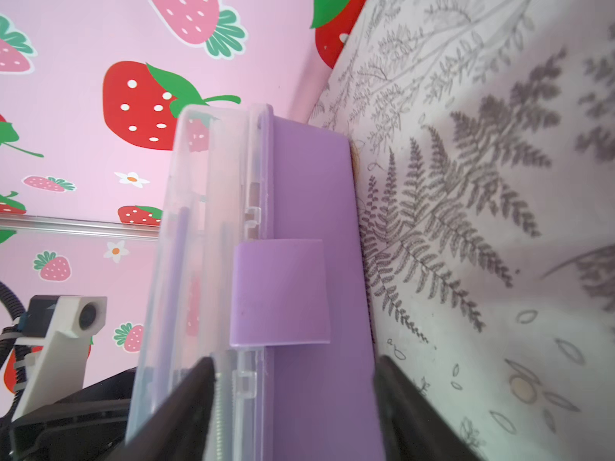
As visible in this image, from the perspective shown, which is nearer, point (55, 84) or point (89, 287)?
point (55, 84)

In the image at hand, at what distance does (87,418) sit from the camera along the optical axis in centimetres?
16.3

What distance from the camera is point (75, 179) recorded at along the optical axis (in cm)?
51.8

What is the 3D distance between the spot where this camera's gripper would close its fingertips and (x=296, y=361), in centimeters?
5.0

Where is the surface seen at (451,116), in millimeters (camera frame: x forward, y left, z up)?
(120, -65, 49)

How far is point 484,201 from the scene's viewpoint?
0.338 ft

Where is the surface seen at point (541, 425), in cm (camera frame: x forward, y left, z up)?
(8.2, -7.0, -5.5)

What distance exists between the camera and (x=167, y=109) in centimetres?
35.7

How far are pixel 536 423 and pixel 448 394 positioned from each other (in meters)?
0.032

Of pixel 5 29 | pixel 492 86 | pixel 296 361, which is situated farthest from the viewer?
pixel 5 29

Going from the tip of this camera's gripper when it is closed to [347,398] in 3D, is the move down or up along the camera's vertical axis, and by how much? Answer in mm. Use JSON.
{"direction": "down", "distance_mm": 38}

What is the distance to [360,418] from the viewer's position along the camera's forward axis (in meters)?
0.144

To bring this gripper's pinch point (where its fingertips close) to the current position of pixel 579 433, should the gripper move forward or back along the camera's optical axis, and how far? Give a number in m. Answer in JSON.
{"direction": "back", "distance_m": 0.021}

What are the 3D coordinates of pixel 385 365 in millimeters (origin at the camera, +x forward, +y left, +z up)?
(82, -24, -39)

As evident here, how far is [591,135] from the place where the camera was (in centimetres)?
7.6

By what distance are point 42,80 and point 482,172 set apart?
0.480m

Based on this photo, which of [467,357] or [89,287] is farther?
[89,287]

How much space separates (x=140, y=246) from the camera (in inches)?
29.83

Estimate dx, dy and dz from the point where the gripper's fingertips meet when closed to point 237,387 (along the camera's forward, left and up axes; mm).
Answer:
(35, 30, -25)

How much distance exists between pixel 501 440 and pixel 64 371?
0.291 m

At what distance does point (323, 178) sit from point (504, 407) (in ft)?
0.480

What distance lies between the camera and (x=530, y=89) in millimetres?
90

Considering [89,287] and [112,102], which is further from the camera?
[89,287]

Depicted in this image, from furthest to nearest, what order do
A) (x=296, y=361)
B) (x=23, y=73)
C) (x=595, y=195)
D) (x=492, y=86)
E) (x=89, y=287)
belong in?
(x=89, y=287) → (x=23, y=73) → (x=296, y=361) → (x=492, y=86) → (x=595, y=195)

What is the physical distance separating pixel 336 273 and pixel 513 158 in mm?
106

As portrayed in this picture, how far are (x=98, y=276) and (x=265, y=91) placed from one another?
27.98 inches

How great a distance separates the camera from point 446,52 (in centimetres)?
12.5
